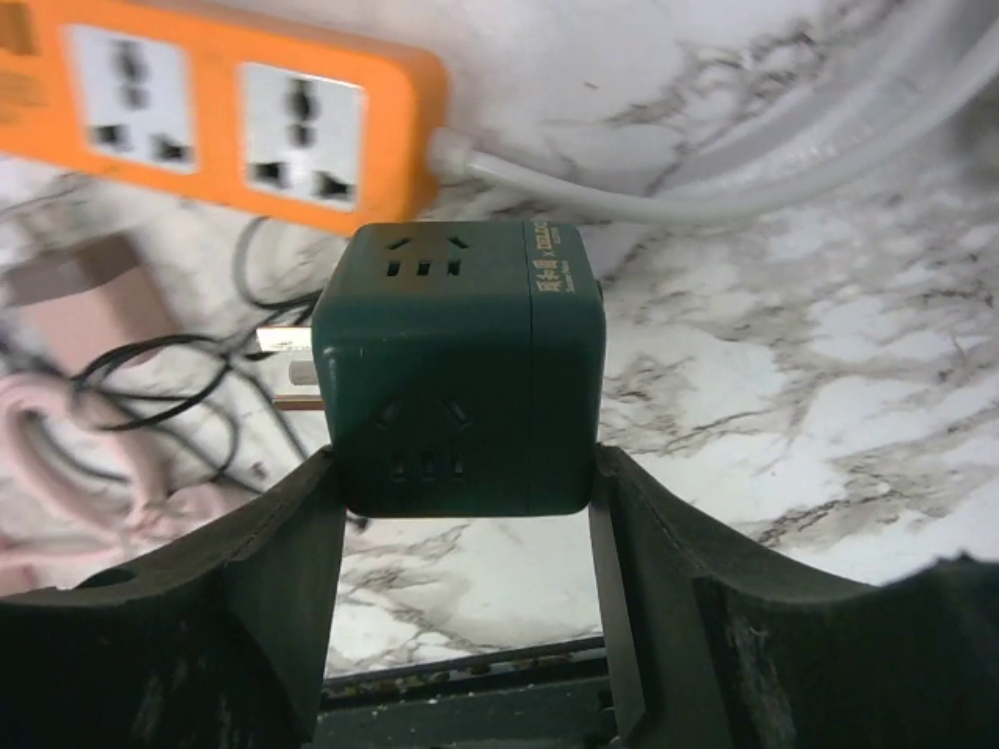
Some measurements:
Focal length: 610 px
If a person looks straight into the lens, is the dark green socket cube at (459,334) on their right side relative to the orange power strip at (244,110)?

No.

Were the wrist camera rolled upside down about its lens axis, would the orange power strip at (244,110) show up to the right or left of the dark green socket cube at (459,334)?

Right.

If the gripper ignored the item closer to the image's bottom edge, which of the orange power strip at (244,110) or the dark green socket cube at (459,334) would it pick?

The orange power strip.

